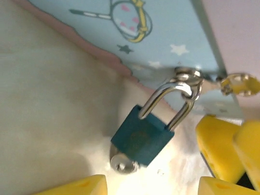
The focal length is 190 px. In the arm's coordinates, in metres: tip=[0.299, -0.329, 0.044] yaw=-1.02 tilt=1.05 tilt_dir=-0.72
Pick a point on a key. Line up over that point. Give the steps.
Key: at (123, 165)
Where the gripper would land: (119, 173)
Error right in the picture ≈ 0.002 m
Error up in the picture ≈ 0.005 m
Picture right, in the arm's axes = (cos(yaw), sin(yaw)) = (cos(-1.02), sin(-1.02)) = (0.523, -0.852)
Picture up, in the arm's axes = (-sin(yaw), cos(yaw)) = (0.852, 0.523)
Move = error right · picture right + error up · picture up = 0.002 · (0.523, -0.852) + 0.005 · (0.852, 0.523) = (0.005, 0.001) m
Goal = tip + move = (0.299, -0.329) + (0.005, 0.001) = (0.304, -0.328) m
Length of the move = √(0.005² + 0.001²) = 0.005 m
Lined up before the move (within 0.02 m)? 0.005 < 0.02, so yes
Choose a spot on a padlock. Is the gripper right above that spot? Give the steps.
Padlock: at (142, 138)
Where the gripper would land: (119, 173)
Error right in the picture ≈ 0.001 m
Error up in the picture ≈ 0.023 m
Picture right, in the arm's axes = (cos(yaw), sin(yaw)) = (cos(-1.02), sin(-1.02)) = (0.523, -0.852)
Picture up, in the arm's axes = (-sin(yaw), cos(yaw)) = (0.852, 0.523)
Move = error right · picture right + error up · picture up = 0.001 · (0.523, -0.852) + 0.023 · (0.852, 0.523) = (0.020, 0.011) m
Goal = tip + move = (0.299, -0.329) + (0.020, 0.011) = (0.319, -0.318) m
Length of the move = √(0.020² + 0.011²) = 0.023 m
Lined up (within 0.02 m)? 0.023 ≥ 0.02, so no
